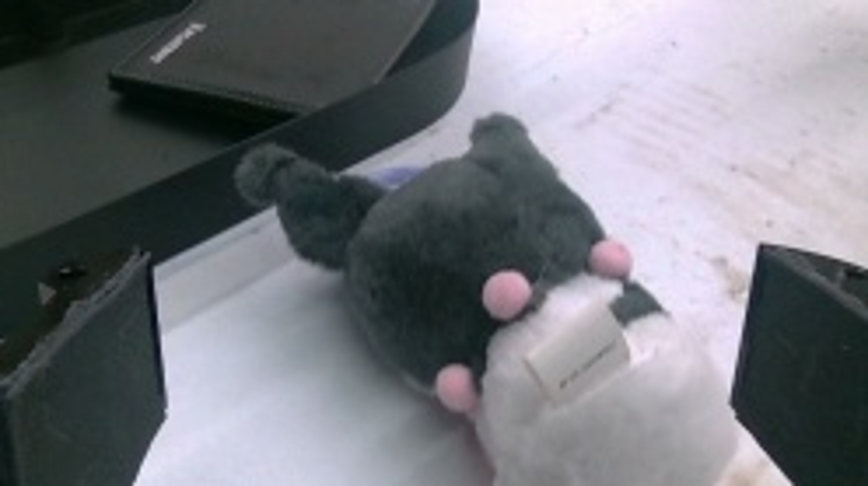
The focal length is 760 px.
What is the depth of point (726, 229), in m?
0.26
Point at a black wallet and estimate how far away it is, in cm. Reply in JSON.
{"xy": [295, 29], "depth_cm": 30.5}
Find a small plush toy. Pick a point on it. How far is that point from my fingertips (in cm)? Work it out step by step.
Where the fingertips would meet: pixel (446, 330), depth: about 11.4 cm
Small plush toy: pixel (502, 305), depth: about 16.1 cm
Ahead = object depth - fingertip depth = 16.1 - 11.4 = 4.7 cm
Right of the fingertips: about 1.6 cm
Down from the fingertips: about -0.2 cm
Straight-line distance = sqrt(ahead^2 + right^2 + down^2) = sqrt(4.7^2 + 1.6^2 + (-0.2)^2) = 5.0 cm
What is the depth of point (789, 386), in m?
0.09
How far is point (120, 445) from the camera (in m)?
0.09
